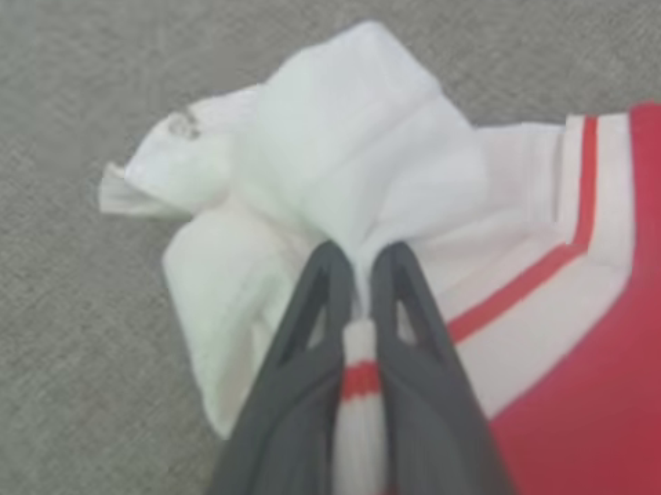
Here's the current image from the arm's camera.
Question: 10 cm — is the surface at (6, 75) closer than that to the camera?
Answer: No.

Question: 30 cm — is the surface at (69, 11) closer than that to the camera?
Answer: Yes.

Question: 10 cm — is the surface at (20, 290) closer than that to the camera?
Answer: No.

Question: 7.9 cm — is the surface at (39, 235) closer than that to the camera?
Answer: No.

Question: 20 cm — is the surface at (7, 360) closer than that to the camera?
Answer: Yes.

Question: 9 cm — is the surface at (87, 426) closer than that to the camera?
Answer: No.

